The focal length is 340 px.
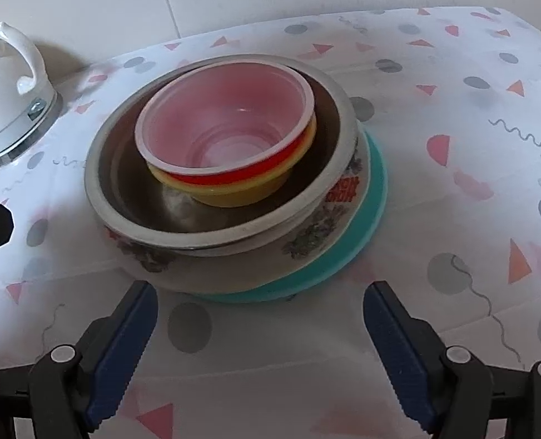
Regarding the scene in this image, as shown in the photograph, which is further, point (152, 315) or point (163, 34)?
point (163, 34)

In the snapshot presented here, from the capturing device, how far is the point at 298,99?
0.699 ft

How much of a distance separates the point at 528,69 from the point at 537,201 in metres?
0.228

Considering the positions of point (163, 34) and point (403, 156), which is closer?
point (403, 156)

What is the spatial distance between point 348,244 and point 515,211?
147mm

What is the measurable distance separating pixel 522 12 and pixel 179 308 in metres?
0.724

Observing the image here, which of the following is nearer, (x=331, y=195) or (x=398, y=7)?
(x=331, y=195)

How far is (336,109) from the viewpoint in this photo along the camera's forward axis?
20.8cm

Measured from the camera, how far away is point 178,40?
0.428 m

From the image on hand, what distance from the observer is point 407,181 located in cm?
25.1

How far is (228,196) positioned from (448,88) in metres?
0.271

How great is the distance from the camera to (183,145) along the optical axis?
223 millimetres

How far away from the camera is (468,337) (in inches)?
7.05

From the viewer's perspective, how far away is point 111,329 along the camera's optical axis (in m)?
0.083

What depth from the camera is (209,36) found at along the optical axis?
16.46 inches

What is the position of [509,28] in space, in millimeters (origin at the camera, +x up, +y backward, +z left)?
(289, -378, -383)

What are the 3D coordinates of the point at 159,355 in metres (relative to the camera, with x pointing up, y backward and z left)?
(-0.088, -0.198, 0.070)

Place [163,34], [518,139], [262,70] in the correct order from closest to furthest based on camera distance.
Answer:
[262,70] → [518,139] → [163,34]

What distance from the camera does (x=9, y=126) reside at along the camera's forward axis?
30.8cm

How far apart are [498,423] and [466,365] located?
13.6 cm

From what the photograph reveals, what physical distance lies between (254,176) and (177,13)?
12.52 inches

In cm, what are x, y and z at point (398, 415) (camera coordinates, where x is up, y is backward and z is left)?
(-11.2, -16.0, -7.2)

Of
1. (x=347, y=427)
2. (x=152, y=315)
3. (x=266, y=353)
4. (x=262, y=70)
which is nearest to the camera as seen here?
(x=152, y=315)
